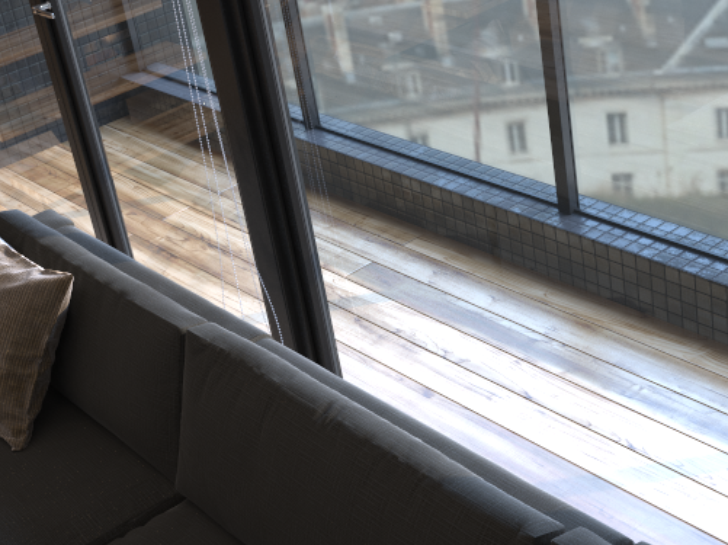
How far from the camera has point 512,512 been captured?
1923 millimetres

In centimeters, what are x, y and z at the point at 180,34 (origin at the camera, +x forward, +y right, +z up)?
(315, -45, 59)

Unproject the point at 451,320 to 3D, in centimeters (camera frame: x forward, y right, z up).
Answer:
(276, 19, -10)

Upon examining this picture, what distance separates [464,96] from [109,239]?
192 centimetres

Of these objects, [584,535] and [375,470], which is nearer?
[584,535]

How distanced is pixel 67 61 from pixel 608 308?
202 centimetres

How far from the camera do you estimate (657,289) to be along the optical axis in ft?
7.29

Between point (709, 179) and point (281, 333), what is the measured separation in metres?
1.51

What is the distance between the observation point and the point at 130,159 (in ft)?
12.2

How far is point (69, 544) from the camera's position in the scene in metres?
2.57

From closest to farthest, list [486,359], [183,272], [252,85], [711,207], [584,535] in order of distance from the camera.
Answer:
[584,535] < [711,207] < [486,359] < [252,85] < [183,272]

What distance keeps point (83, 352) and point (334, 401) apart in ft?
2.72

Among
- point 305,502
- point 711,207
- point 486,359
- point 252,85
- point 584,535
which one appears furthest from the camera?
point 252,85

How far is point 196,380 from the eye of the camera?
2492 mm

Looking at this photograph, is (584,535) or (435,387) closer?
(584,535)

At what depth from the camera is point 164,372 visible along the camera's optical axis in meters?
2.61

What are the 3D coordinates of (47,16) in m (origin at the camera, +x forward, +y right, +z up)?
(3.57, -0.89, 0.72)

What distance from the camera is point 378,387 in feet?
10.3

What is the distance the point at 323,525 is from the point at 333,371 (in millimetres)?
1099

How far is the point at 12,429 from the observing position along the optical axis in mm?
2849

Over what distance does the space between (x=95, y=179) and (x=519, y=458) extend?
5.80ft

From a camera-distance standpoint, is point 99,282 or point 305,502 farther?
point 99,282

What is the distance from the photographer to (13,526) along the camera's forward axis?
261cm
